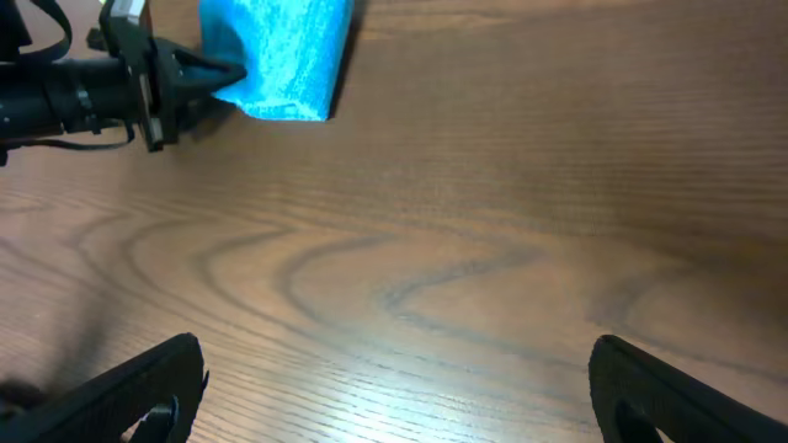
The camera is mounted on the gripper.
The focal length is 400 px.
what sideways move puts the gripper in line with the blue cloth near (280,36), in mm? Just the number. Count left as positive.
100
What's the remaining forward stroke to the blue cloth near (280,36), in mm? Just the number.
315
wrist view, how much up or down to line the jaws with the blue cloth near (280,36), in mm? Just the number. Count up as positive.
73
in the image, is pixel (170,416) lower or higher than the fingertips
lower
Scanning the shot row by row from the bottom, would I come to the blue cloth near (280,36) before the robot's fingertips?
no
